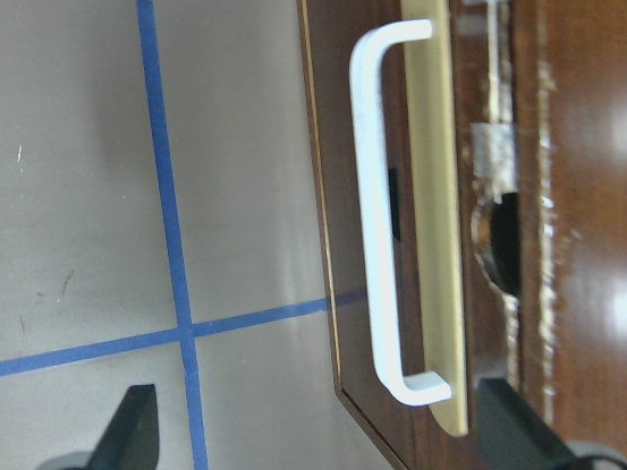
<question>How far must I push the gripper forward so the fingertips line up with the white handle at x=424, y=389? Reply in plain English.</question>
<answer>About 68 mm along the axis.</answer>
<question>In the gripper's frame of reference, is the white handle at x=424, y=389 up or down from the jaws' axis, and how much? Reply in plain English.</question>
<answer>The gripper should go 32 mm down.</answer>
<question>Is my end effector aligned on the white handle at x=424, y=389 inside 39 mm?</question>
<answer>No</answer>
